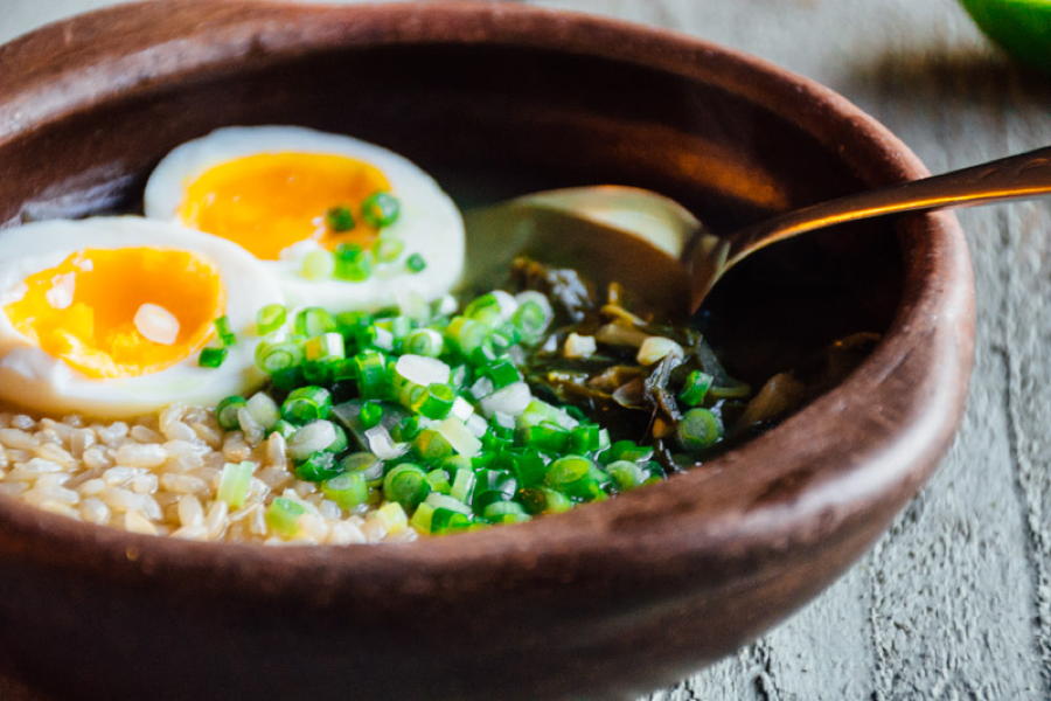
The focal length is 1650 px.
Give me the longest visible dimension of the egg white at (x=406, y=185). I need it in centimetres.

5 cm

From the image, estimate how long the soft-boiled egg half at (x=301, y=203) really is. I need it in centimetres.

5 cm

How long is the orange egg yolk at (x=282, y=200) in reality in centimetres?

4 cm

